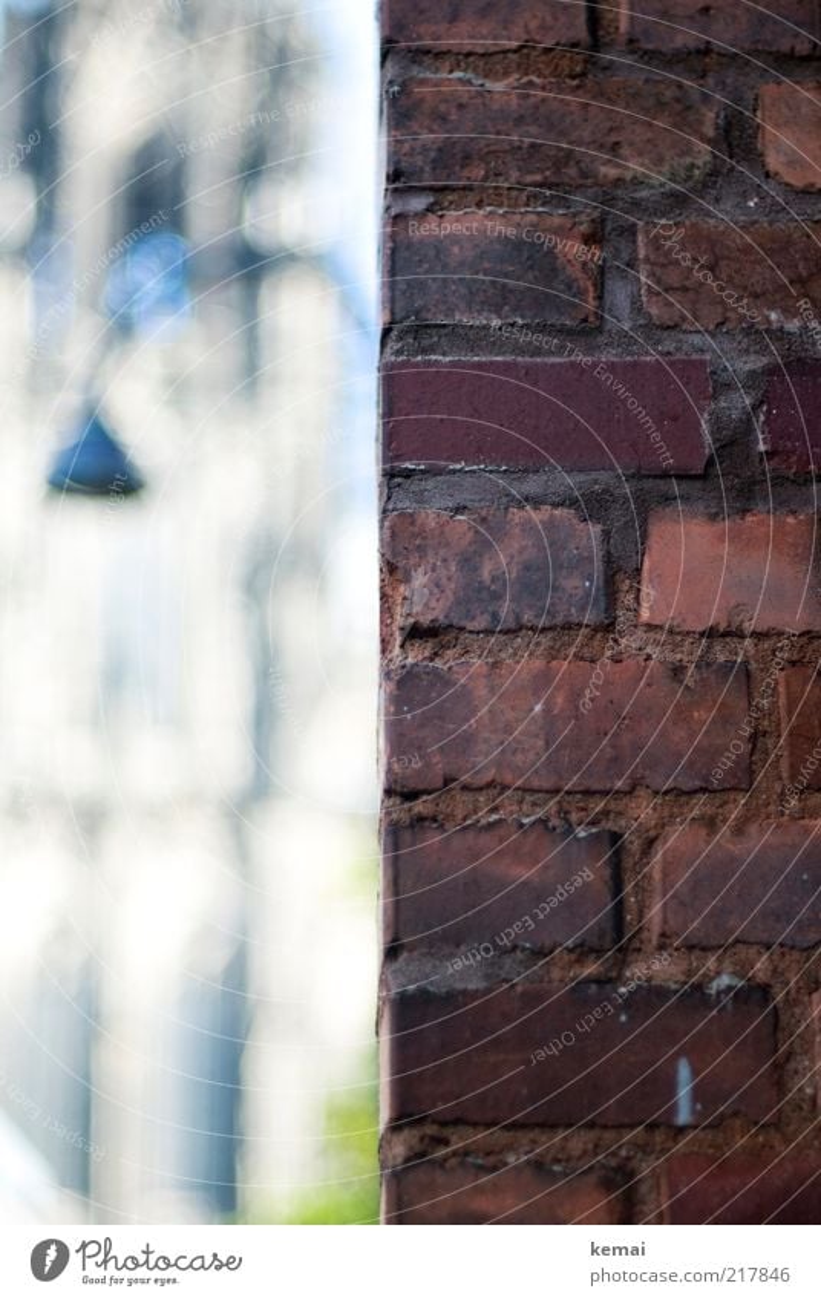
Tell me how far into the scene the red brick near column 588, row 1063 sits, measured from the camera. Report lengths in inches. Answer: 42.7 inches.
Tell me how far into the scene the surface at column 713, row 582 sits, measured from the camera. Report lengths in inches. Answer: 44.2 inches.
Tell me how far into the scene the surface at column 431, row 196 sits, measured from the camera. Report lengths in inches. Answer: 45.1 inches.
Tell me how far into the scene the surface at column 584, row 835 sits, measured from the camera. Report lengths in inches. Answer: 43.4 inches.
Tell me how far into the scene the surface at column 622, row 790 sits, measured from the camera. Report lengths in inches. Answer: 43.6 inches.
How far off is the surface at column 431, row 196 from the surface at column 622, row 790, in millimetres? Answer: Estimated: 399 millimetres.
